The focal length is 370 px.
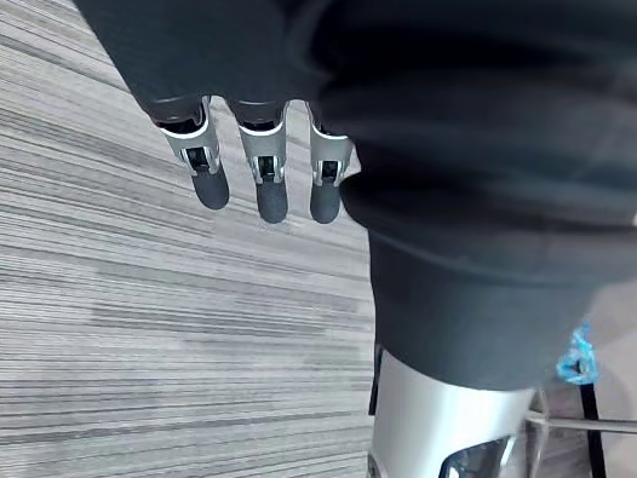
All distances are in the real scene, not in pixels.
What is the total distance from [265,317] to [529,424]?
3.107 feet

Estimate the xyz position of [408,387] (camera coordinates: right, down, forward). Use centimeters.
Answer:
(1.8, 3.0, 7.0)

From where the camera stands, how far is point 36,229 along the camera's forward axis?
47.4 centimetres

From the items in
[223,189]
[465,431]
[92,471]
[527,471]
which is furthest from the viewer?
[527,471]

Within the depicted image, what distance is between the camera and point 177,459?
494 mm

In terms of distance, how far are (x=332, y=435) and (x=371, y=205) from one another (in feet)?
2.221

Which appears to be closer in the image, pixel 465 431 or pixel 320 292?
pixel 465 431

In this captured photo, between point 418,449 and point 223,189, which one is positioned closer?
point 418,449

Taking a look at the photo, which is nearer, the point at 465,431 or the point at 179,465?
the point at 465,431

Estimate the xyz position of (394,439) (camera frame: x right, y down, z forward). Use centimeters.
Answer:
(1.7, 4.5, 7.9)

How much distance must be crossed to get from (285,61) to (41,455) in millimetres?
544

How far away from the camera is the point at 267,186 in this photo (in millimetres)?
184

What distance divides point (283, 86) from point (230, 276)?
0.544m

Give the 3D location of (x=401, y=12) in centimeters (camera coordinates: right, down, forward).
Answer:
(1.0, -2.8, 4.8)

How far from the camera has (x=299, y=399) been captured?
0.617 meters

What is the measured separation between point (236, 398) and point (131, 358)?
0.163m

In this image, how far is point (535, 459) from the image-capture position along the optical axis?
100.9cm

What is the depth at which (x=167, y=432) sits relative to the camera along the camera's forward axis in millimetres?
496

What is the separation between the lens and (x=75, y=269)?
0.486 metres

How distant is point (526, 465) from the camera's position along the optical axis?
0.985 meters

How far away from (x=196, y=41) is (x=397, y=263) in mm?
58

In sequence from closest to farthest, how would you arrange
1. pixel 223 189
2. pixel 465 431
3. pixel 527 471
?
1. pixel 465 431
2. pixel 223 189
3. pixel 527 471

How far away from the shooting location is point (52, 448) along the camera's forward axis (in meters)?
0.428
